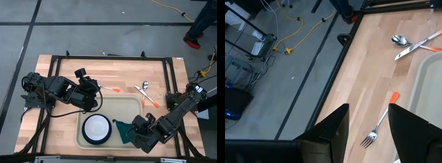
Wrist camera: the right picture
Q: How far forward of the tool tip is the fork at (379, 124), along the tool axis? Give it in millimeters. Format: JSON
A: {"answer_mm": 306}
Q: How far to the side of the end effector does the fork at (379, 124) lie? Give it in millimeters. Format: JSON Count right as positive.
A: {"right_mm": 80}
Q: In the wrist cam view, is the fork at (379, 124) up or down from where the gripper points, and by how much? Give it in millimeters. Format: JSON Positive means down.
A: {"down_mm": 228}
